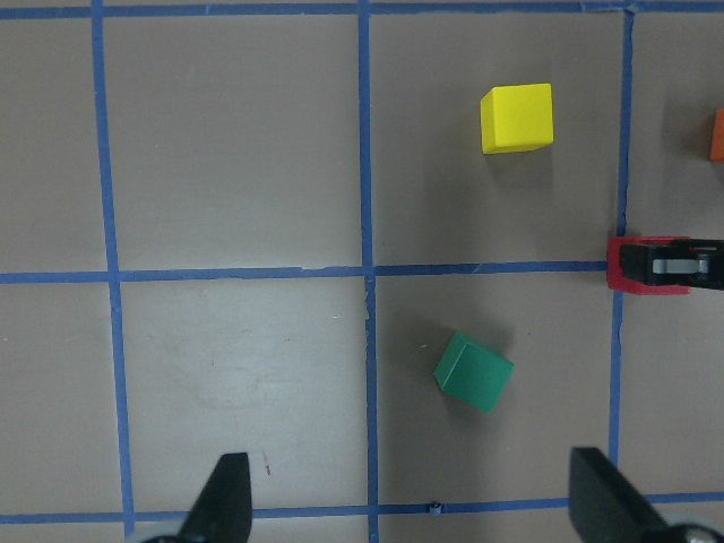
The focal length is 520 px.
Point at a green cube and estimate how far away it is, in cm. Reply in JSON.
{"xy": [473, 373], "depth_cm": 45.9}
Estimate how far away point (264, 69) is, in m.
0.476
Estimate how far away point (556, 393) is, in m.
0.514
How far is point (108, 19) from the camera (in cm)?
46.7
